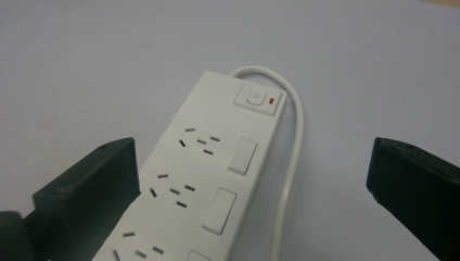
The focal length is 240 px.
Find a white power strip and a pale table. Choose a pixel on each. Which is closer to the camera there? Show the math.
White power strip: pixel (201, 179), depth ≈ 17.4 cm
Pale table: pixel (81, 65), depth ≈ 28.8 cm
Comparison: 17.4 < 28.8
Closer: white power strip
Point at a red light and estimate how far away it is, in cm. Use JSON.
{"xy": [271, 101], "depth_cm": 20.8}
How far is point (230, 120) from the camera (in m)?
0.202
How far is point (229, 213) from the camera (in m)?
0.160
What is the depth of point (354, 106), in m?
0.234
